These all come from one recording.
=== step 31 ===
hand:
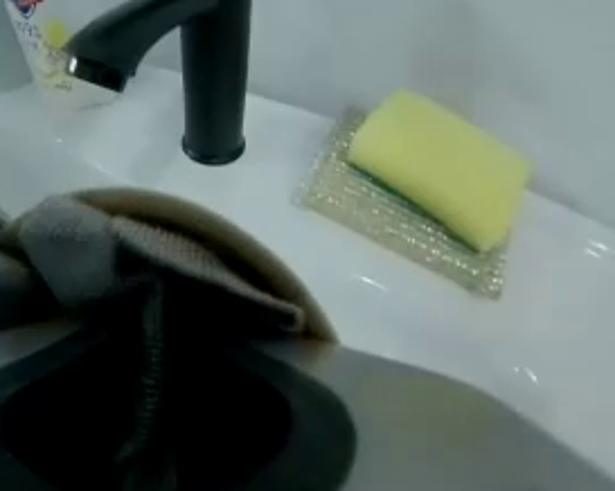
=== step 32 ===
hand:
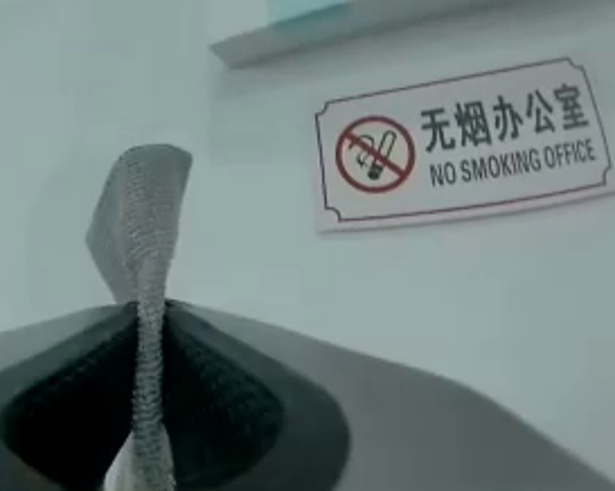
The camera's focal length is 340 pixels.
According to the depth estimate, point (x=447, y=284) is 11.7 in from the camera.
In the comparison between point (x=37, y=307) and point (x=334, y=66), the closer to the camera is point (x=334, y=66).
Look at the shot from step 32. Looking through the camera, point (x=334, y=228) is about 12.3 in away.
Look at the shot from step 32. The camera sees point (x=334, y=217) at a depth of 12.3 in.
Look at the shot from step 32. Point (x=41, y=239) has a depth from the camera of 14.5 in.
